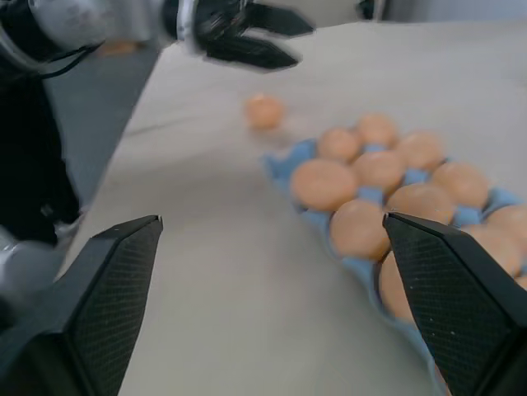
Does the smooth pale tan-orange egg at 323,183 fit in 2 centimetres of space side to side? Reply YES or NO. NO.
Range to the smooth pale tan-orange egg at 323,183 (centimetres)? 24.5
